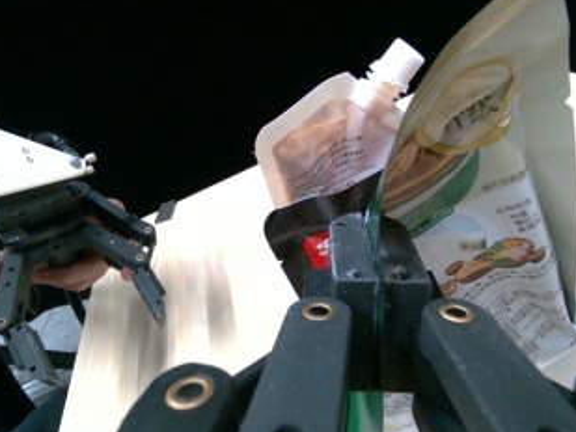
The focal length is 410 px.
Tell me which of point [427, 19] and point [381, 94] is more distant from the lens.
Between point [427, 19] and point [381, 94], the greater distance from the camera belongs to point [427, 19].
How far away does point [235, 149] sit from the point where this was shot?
The depth of point [235, 149] is 108.3 centimeters.
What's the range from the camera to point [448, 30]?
The distance from the camera to point [448, 30] is 102.1 centimeters.
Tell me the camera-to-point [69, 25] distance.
The range from the camera to point [69, 25] is 90.4 centimeters.
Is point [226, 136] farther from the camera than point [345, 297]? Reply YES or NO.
YES.
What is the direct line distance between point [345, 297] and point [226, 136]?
Going straight from point [345, 297] to point [226, 136] covers 102.3 centimeters.
